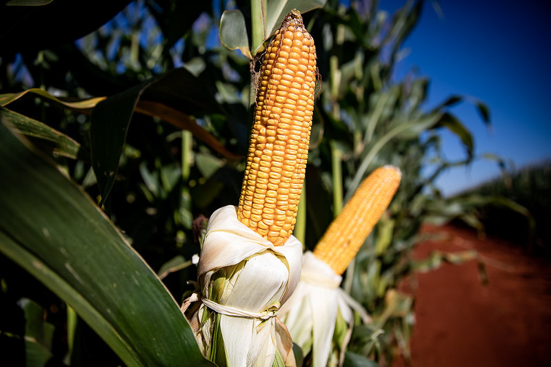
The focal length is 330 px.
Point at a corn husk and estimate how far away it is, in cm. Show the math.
Pixel: (242, 295)
Edges: (234, 206), (246, 365)
Size in pixels = √((246 − 234)² + (365 − 206)²) = 159 px
Actual size ≈ 11.3 cm
Distance = focal length × actual size ÷ size in pixels = 330 × 11.3 ÷ 159 = 23.5 cm
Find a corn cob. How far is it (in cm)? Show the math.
Pixel: (281, 133)
Edges: (266, 237), (295, 9)
Size in pixels = √((295 − 266)² + (237 − 9)²) = 230 px
Actual size ≈ 16.6 cm
Distance = focal length × actual size ÷ size in pixels = 330 × 16.6 ÷ 230 = 23.8 cm
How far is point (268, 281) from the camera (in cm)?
22.8
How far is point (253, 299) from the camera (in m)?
0.231
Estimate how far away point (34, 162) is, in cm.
16.1
